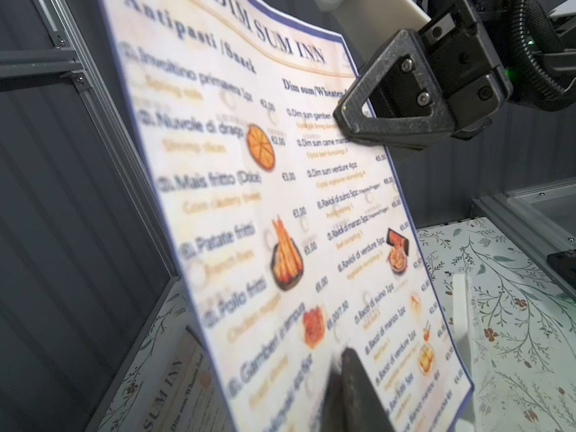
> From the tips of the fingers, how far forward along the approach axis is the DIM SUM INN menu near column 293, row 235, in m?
0.016
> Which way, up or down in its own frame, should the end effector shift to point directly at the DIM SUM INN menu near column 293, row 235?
up
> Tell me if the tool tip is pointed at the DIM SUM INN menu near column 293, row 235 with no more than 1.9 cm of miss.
No
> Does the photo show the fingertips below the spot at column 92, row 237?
Yes
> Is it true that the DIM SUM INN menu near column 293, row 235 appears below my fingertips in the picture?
No
